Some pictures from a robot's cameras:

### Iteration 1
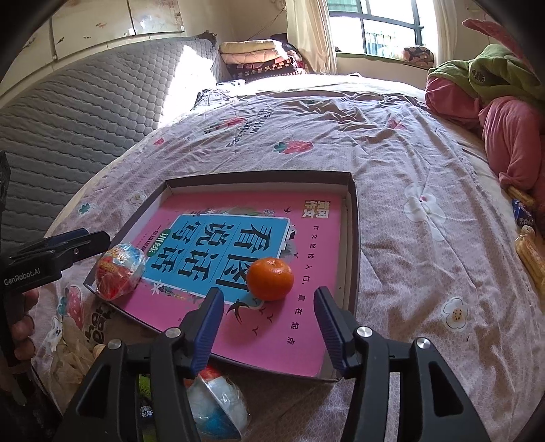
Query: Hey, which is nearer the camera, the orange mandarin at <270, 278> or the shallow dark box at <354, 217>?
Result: orange mandarin
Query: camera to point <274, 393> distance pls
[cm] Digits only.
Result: 12.3
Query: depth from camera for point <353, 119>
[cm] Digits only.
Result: 43.5
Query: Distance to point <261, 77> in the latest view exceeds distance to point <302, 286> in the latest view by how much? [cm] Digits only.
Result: 123.7

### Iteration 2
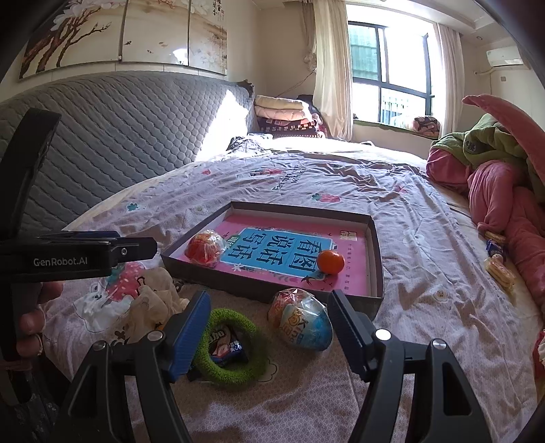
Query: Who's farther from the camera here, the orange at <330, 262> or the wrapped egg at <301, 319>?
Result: orange
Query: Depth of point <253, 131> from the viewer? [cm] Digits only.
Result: 175.3
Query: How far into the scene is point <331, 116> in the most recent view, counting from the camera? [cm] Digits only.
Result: 222.5
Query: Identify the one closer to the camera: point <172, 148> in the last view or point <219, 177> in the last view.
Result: point <219, 177> in the last view

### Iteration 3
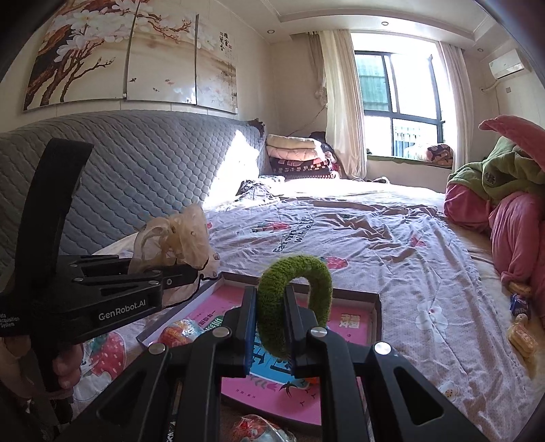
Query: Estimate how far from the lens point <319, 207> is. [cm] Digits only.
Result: 84.4
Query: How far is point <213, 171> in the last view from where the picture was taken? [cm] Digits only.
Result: 121.6
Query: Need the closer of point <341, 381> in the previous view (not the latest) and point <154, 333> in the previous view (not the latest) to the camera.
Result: point <154, 333> in the previous view (not the latest)
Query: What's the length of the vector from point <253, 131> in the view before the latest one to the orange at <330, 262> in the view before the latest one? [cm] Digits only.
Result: 182.2
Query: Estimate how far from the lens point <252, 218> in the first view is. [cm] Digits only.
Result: 25.5
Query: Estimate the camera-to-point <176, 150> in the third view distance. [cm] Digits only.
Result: 93.5
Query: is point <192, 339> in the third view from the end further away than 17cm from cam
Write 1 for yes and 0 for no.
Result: 0
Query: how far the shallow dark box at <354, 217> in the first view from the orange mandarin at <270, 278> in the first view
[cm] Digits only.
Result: 10.3
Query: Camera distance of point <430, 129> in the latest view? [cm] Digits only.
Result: 232.2
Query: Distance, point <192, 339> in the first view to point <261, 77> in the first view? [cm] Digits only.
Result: 195.6
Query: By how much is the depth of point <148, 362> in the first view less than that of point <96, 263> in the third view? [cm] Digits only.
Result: 6.9
